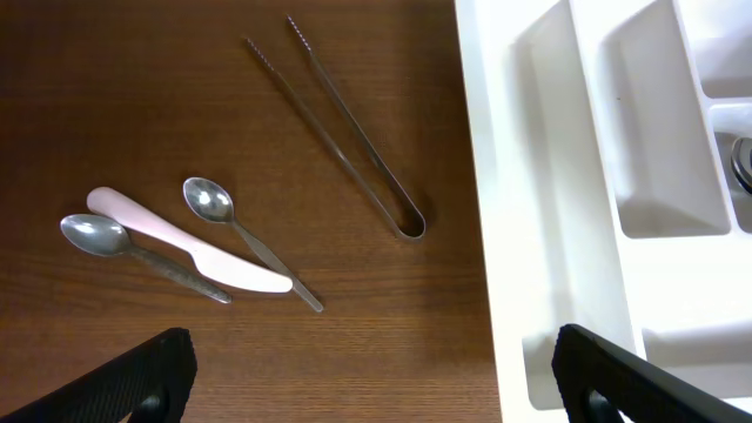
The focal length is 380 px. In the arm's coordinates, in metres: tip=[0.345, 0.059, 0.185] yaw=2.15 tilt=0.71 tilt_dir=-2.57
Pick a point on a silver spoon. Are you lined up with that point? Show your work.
Silver spoon: pixel (207, 197)
Going straight down, the gripper lands at: (372, 323)
Error right in the picture ~ -0.124 m
Error up in the picture ~ 0.088 m
Picture right, in the arm's axes = (cos(yaw), sin(yaw)) = (cos(2.15), sin(2.15)) = (-0.547, 0.837)
Picture up, in the arm's axes = (-sin(yaw), cos(yaw)) = (-0.837, -0.547)
Move = error right * picture right + error up * picture up = -0.124 * (-0.547, 0.837) + 0.088 * (-0.837, -0.547) = (-0.006, -0.152) m
Target = tip + move = (0.345, 0.059) + (-0.006, -0.152) = (0.339, -0.093) m
Distance to move = sqrt((-0.006)**2 + (-0.152)**2) = 0.152 m
Lined up (within 0.02 m)? 0.152 >= 0.02, so no
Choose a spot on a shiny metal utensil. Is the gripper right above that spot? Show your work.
Shiny metal utensil: pixel (411, 233)
Going straight down, the gripper lands at: (372, 323)
Error right in the picture ~ 0.029 m
Error up in the picture ~ 0.068 m
Picture right, in the arm's axes = (cos(yaw), sin(yaw)) = (cos(2.15), sin(2.15)) = (-0.547, 0.837)
Picture up, in the arm's axes = (-sin(yaw), cos(yaw)) = (-0.837, -0.547)
Move = error right * picture right + error up * picture up = 0.029 * (-0.547, 0.837) + 0.068 * (-0.837, -0.547) = (-0.073, -0.013) m
Target = tip + move = (0.345, 0.059) + (-0.073, -0.013) = (0.272, 0.046) m
Distance to move = sqrt((-0.073)**2 + (-0.013)**2) = 0.074 m
Lined up (within 0.02 m)? 0.074 >= 0.02, so no
